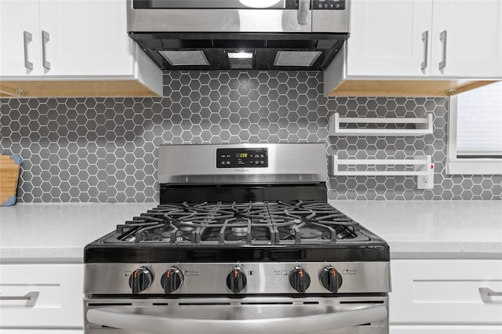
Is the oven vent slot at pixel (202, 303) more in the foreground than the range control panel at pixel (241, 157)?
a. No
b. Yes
b
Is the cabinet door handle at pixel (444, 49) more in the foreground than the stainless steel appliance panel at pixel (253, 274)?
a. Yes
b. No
b
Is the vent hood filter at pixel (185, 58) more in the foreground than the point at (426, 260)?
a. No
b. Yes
a
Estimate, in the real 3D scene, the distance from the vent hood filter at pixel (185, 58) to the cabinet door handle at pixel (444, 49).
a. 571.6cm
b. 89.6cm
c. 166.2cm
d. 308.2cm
b
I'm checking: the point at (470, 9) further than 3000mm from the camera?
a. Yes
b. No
b
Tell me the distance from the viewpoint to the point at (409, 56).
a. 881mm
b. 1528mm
b
